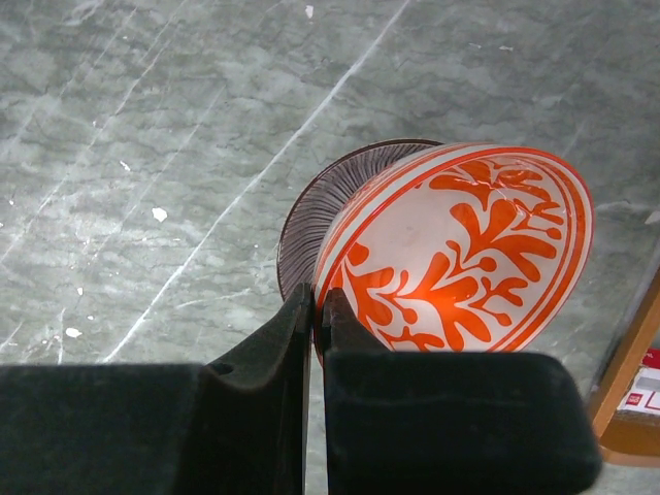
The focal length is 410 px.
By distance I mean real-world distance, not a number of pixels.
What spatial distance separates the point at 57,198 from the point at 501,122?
0.804 feet

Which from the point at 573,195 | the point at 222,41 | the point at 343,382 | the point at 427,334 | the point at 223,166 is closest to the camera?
the point at 343,382

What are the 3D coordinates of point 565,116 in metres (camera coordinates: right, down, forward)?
(0.128, -0.073, 0.227)

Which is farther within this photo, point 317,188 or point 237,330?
point 237,330

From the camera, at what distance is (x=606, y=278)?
26.7cm

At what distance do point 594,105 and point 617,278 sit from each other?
4.61 inches

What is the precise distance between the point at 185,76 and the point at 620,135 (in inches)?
9.60

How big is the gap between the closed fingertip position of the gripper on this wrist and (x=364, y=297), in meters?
0.02

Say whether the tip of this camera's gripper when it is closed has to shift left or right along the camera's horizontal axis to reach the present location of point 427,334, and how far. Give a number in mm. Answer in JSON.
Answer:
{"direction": "right", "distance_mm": 42}

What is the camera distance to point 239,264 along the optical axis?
0.780 ft

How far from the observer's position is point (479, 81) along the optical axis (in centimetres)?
21.6

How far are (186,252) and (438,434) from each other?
8.78 inches

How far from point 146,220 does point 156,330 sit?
7.0 cm

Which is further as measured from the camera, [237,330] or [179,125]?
[237,330]

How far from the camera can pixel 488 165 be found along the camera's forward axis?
0.474 feet

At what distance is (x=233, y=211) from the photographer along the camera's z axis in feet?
0.74

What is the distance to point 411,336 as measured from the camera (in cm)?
17.5

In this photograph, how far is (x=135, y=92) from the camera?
201mm

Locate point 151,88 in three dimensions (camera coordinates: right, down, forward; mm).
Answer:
(-93, -78, 201)

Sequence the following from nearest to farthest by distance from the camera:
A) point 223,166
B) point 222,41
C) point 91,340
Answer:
1. point 222,41
2. point 223,166
3. point 91,340

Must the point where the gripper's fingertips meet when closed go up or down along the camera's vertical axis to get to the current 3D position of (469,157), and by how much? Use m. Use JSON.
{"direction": "up", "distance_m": 0.046}

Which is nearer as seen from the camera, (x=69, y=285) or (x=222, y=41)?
(x=222, y=41)

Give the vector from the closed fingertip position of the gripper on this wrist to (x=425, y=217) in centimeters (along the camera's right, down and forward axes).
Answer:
(3.7, -2.7, 0.6)

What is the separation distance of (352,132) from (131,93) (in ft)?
0.37

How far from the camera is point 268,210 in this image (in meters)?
0.23

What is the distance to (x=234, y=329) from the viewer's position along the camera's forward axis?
25.2 cm

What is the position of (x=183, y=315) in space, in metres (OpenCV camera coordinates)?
(-0.094, 0.043, 0.245)
